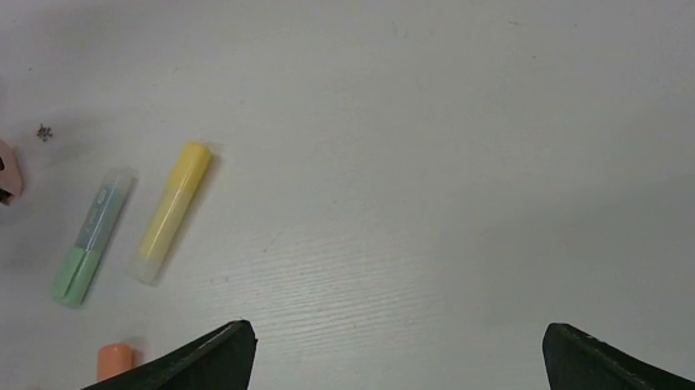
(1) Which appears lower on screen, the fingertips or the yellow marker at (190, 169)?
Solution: the fingertips
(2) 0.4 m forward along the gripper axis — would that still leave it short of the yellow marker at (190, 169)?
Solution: no
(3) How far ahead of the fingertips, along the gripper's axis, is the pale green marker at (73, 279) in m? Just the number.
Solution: 0.155
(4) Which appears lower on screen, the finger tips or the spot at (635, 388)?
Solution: the spot at (635, 388)
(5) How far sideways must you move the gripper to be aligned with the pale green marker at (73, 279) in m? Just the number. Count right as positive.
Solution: -0.250
